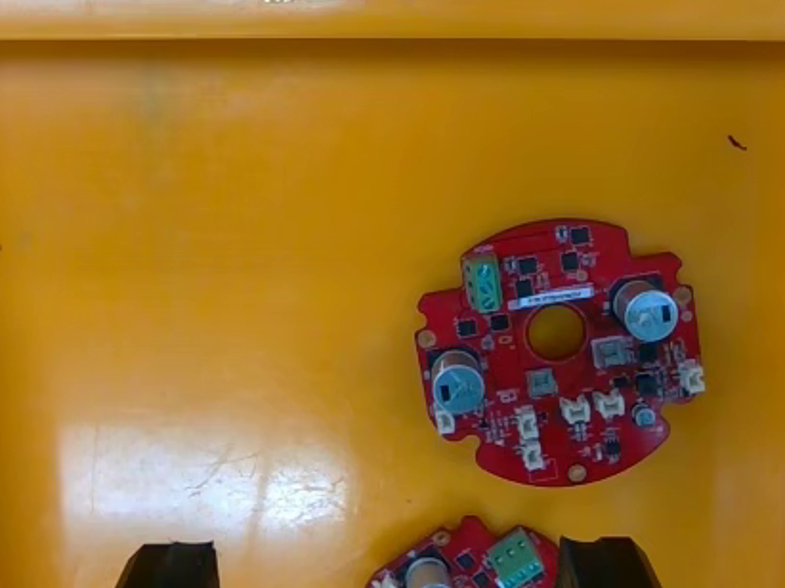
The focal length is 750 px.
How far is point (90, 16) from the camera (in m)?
0.16
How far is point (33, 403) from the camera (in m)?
0.26
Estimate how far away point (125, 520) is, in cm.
27.8
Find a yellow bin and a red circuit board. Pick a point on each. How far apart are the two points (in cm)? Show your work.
Yellow bin: at (220, 65), depth ≈ 22.8 cm
Red circuit board: at (587, 270), depth ≈ 24.2 cm
Offset in the image plane ≈ 13.1 cm
Depth offset = 24.2 - 22.8 = 1.4 cm
Straight-line distance = √(offset in the image plane² + depth offset²) = √(13.1² + 1.4²) = 13.2 cm
